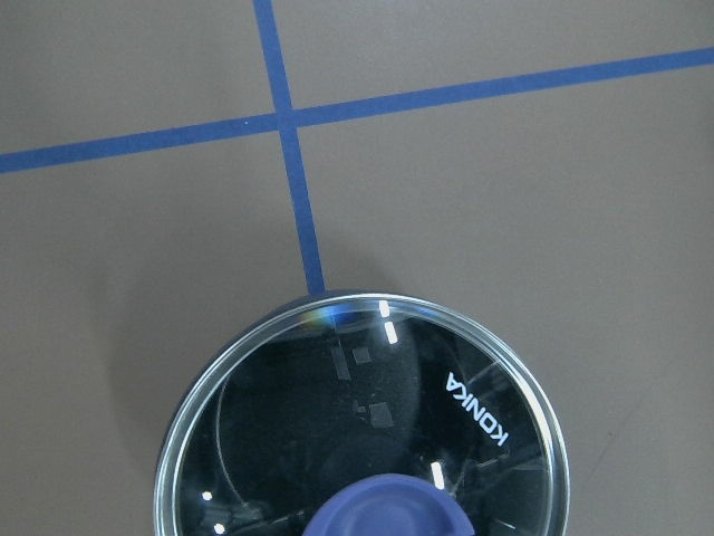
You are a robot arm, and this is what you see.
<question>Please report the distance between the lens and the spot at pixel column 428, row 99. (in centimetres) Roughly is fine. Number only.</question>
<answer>30</answer>
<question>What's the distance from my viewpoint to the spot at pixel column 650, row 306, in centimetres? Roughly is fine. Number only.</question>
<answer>33</answer>
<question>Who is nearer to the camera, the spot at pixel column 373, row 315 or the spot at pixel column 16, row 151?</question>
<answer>spot at pixel column 373, row 315</answer>
